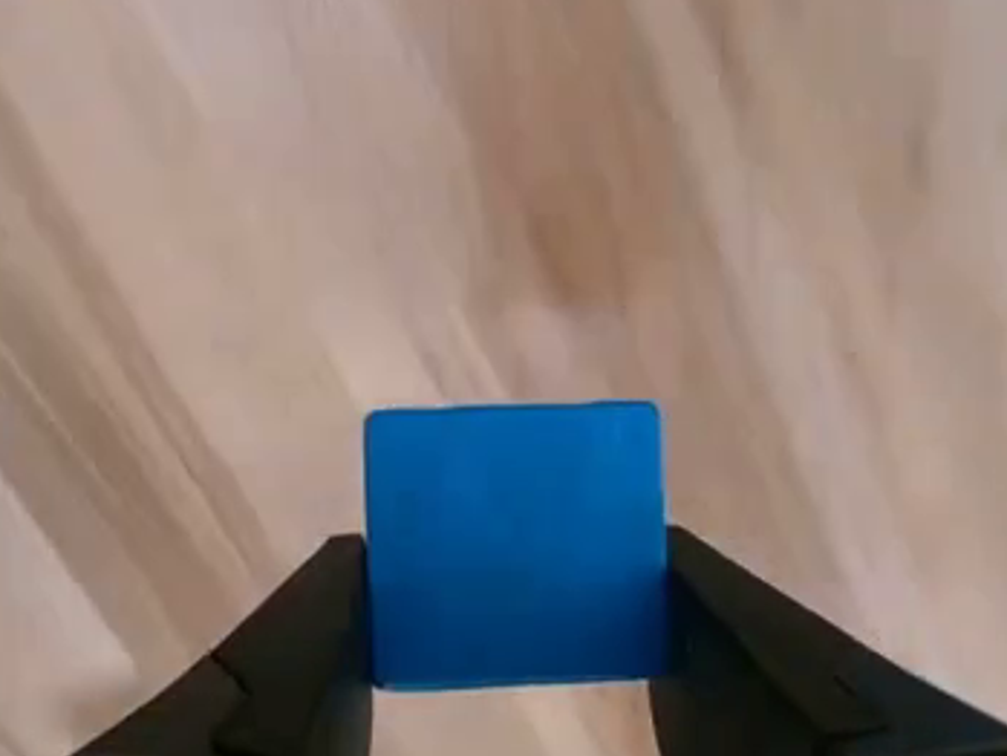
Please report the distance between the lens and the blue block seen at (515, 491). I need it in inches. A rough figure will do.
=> 3 in
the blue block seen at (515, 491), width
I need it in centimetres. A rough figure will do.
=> 3 cm
